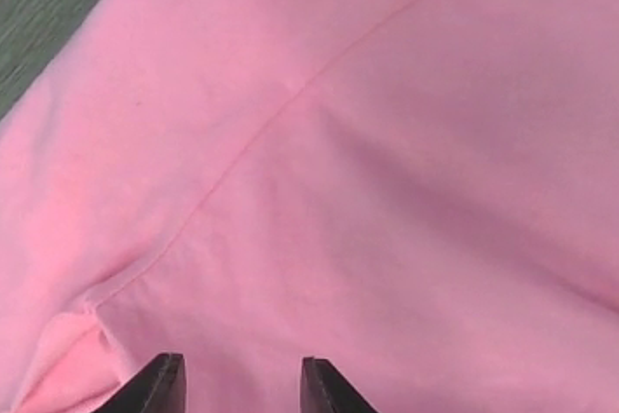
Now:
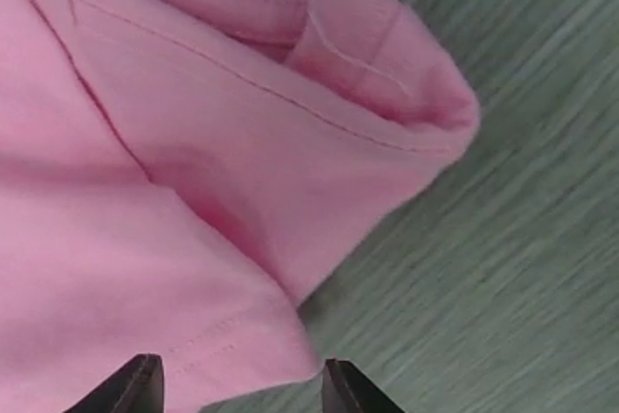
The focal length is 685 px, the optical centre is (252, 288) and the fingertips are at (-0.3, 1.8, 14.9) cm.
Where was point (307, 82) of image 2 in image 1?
out of view
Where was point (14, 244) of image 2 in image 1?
[480, 327]
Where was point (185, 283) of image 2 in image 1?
out of view
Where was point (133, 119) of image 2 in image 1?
out of view
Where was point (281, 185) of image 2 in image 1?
out of view
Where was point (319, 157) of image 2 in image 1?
out of view
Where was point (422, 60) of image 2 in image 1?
out of view
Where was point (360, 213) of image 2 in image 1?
out of view
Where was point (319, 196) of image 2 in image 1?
out of view
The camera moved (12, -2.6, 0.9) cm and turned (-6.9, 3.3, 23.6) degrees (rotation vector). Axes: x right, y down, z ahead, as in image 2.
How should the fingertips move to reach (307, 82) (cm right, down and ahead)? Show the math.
Same point in image 1: out of view, so can't triangulate
Depth ≈ 14.0 cm
Right of the camera = (x − centre x) × depth / focal length = (307 − 252) × 14.0 / 685 = 1.1 cm
Down from the camera = (y − centre y) × depth / focal length = (82 − 288) × 14.0 / 685 = -4.2 cm
Offset = (right, down, depth) − fingertips = (1.1, -4.2, 14.0) − (-0.3, 1.8, 14.9) = (1.4, -6.0, -0.9) cm
Between the fingers? no
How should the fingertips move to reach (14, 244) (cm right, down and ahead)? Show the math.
Same point in image 1: (480, 327)
Lens distortion: small
Without the rotation = (480, 327) rotated by (6.9, -3.3, -23.6) degrees = (420, 161)
Disparity in x = 420 − 14 = 406 px
Pixels from centre = 420 − 252 = 168 px
Depth = (focal length × move right − pixels from centre × move ahead) / disparity = (685 × 12 − 168 × 0.9) / 406 = (8220 − 151.2) / 406 = 8068.8 / 406 = 19.9 cm
Right of the camera = (x − centre x) × depth / focal length = (14 − 252) × 19.9 / 685 = -6.9 cm
Down from the camera = (y − centre y) × depth / focal length = (244 − 288) × 19.9 / 685 = -1.3 cm
Offset = (right, down, depth) − fingertips = (-6.9, -1.3, 19.9) − (-0.3, 1.8, 14.9) = (-6.6, -3.1, 5.0) cm
Between the fingers? no
